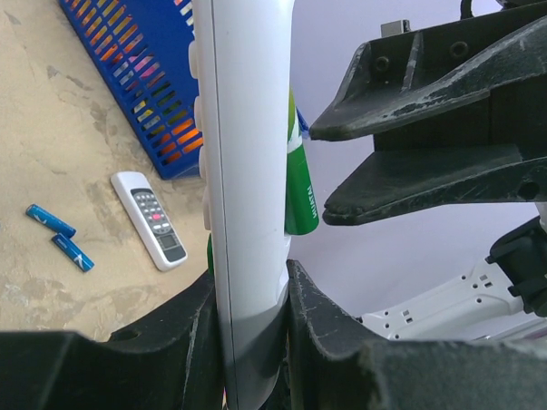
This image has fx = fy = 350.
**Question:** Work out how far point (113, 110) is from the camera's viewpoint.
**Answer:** The camera is 521 mm from point (113, 110).

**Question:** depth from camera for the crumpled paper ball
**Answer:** I can't find the crumpled paper ball in this picture.

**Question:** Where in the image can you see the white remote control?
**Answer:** (241, 152)

